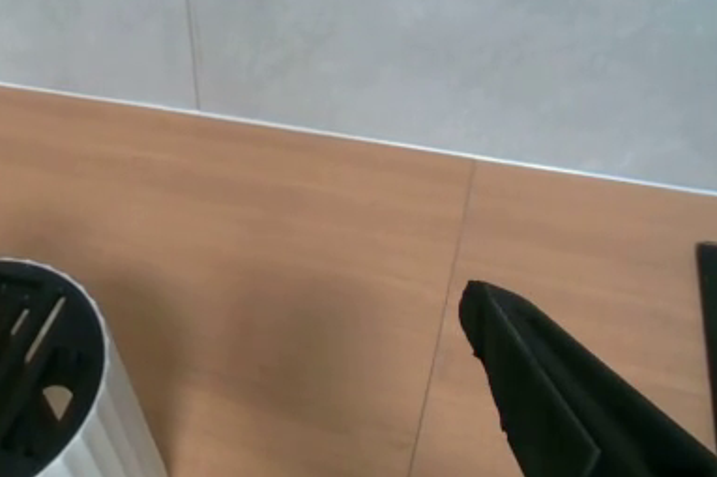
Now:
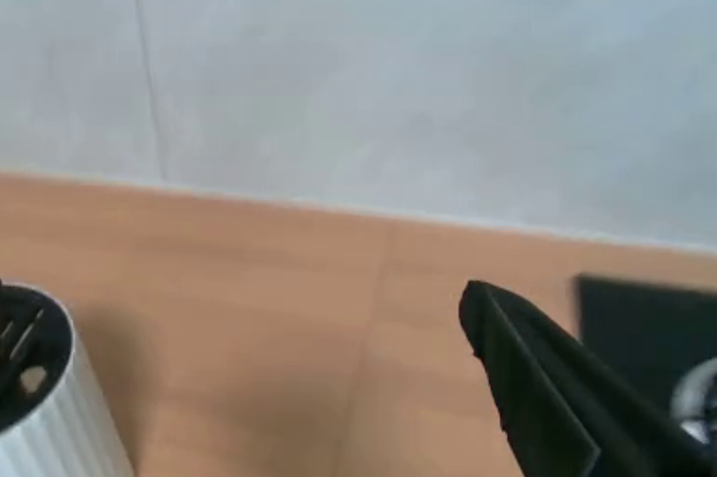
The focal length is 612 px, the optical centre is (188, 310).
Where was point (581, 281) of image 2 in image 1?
[701, 252]
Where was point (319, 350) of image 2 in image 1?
[384, 325]
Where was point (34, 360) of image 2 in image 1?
[56, 374]
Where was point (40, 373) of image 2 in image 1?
[66, 393]
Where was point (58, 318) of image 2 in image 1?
[86, 315]
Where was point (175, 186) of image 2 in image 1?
[209, 113]
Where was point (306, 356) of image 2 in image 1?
[369, 331]
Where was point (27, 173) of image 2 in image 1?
[35, 91]
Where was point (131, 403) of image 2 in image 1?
[162, 382]
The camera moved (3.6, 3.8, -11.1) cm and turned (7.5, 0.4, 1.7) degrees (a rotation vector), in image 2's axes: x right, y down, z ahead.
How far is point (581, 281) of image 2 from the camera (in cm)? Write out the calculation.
Same point in image 1: (701, 252)
Lens distortion: too large to triangulate
Estimated depth ≈ 71.0 cm
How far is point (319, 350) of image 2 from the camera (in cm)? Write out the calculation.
Same point in image 1: (384, 325)
Lens distortion: small
Without the rotation = (384, 325) rotated by (-7.5, -0.4, -1.7) degrees = (383, 400)
Disparity in x = 383 - 319 = 64 px
Pixels from centre = 383 - 188 = 195 px
Depth = (focal length × move right - pixels from centre × move ahead) / disparity = (612 × 3.6 - 195 × (-11.1)) / 64 = (2203.2 - (-2164.5)) / 64 = 4367.7 / 64 = 68.2 cm
